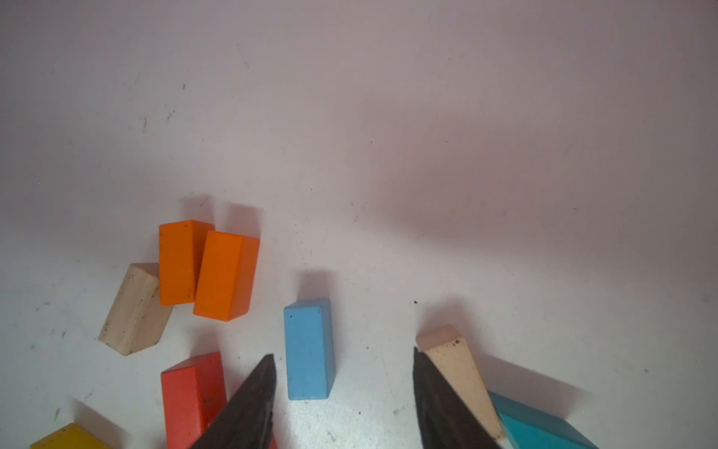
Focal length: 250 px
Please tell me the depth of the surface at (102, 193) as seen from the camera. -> About 0.24m from the camera.
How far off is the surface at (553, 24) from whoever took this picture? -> About 0.22m from the camera.
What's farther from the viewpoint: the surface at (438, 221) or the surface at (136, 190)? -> That's the surface at (136, 190).
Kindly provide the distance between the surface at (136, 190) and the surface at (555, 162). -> ~0.37m
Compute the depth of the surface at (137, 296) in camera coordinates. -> Roughly 0.20m.
